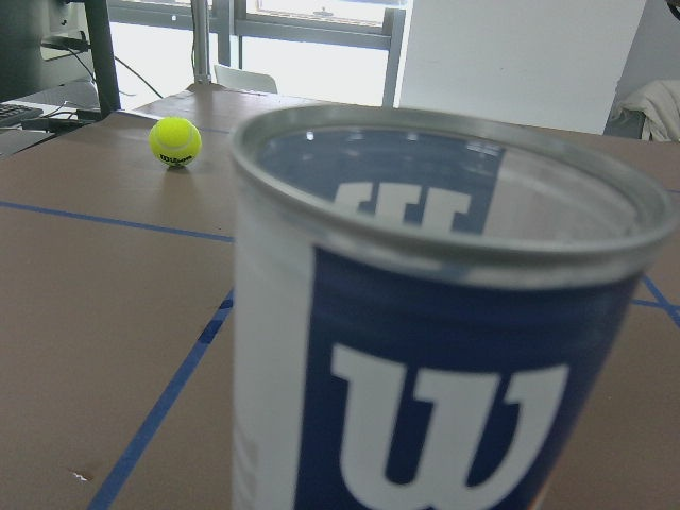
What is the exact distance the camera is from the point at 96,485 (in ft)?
0.841

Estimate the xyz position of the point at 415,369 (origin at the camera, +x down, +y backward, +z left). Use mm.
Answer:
(27, -120, -18)

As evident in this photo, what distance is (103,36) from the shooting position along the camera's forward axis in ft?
3.044

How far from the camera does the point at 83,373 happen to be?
32.6cm

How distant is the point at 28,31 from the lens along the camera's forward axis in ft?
2.691

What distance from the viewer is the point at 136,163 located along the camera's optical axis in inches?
27.11

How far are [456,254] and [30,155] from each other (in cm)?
73.1

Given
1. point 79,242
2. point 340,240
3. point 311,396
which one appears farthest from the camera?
point 79,242

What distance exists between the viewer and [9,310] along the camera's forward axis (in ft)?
1.230

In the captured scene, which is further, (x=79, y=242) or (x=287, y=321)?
(x=79, y=242)

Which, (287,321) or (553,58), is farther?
(553,58)

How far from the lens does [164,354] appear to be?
1.150 feet

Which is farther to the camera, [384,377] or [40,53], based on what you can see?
[40,53]

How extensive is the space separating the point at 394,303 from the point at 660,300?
1.596ft

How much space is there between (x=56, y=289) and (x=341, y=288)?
0.375 meters

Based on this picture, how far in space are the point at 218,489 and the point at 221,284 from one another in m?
0.206

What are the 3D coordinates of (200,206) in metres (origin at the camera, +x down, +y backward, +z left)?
(-0.059, -0.580, 0.164)

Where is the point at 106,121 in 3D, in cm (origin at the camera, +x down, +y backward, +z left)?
(-23.3, -84.9, 40.2)

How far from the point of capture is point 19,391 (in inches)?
12.06

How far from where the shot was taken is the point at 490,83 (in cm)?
221.2

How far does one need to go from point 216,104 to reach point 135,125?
0.242 meters

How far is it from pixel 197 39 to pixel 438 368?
3.984 ft

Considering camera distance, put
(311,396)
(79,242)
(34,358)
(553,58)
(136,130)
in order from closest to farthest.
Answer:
(311,396) → (34,358) → (79,242) → (136,130) → (553,58)
